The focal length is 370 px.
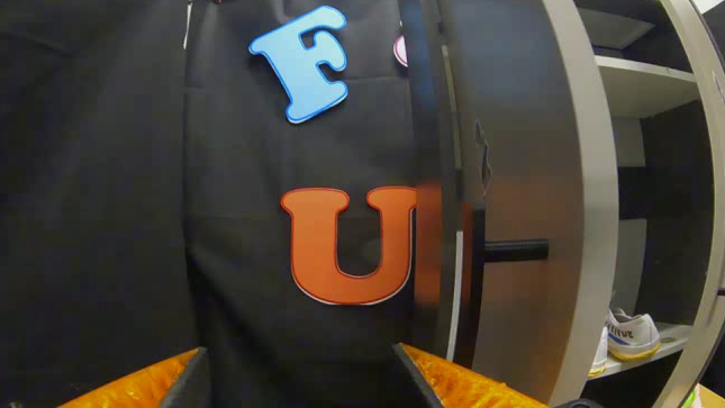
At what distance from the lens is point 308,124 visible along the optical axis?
903 mm

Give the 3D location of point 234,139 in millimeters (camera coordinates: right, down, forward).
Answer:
(-339, -196, 900)

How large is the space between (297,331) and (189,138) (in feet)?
2.16

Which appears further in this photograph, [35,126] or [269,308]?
[269,308]

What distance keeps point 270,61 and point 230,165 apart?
358 mm

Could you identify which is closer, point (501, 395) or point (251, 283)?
point (501, 395)

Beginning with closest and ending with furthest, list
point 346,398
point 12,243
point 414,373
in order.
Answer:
point 414,373
point 12,243
point 346,398

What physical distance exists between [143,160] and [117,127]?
4.46 inches

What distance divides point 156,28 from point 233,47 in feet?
0.80

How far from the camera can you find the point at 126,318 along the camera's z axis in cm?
63.8

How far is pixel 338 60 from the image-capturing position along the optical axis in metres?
0.91

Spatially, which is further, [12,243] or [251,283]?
[251,283]

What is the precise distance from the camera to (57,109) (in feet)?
1.67

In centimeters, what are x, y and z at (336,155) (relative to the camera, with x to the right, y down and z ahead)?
(-6.4, -13.9, 89.8)

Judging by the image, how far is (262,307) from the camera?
864 mm

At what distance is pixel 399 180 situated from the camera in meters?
0.89

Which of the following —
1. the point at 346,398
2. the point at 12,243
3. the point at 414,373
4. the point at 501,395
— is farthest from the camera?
the point at 346,398

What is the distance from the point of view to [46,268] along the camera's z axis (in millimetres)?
472

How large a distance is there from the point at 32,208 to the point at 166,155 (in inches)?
15.72

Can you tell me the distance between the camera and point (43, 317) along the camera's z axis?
442 mm

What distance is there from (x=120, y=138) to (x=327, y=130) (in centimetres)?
51.5

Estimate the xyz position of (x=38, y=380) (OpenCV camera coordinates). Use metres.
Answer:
(-0.592, 0.395, 0.385)

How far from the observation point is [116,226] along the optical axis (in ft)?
2.14
